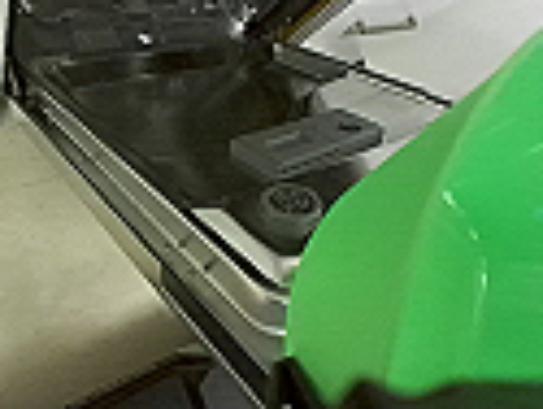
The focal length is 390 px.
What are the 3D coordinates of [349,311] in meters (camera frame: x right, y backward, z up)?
(0.020, -0.102, -0.027)

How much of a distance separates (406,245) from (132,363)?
869 millimetres

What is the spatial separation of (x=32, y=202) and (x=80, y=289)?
0.205 m

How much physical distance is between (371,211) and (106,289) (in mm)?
825

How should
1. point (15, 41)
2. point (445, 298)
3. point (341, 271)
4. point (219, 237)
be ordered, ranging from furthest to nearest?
1. point (15, 41)
2. point (219, 237)
3. point (445, 298)
4. point (341, 271)

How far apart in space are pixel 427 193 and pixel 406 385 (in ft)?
0.178

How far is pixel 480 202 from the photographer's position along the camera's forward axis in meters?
0.175

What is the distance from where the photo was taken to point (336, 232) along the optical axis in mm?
122

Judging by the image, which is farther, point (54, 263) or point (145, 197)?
point (54, 263)

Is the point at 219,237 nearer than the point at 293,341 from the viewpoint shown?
No

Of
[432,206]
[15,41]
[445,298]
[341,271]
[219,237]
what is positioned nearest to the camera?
[432,206]

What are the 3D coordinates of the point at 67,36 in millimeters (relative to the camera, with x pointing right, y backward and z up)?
(-386, -711, 317)

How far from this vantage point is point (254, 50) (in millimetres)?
894

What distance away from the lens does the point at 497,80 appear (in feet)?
0.352

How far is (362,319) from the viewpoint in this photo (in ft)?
0.320

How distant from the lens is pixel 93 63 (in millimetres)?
650

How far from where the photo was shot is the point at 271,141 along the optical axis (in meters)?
0.479

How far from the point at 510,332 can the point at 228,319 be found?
0.187 m

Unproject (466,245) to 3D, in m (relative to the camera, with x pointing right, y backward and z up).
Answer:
(0.085, -0.181, -0.018)

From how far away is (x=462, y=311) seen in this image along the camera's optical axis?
0.580 ft

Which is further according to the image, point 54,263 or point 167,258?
point 54,263

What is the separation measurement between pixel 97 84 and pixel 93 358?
0.544m

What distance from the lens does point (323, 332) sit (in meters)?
0.109
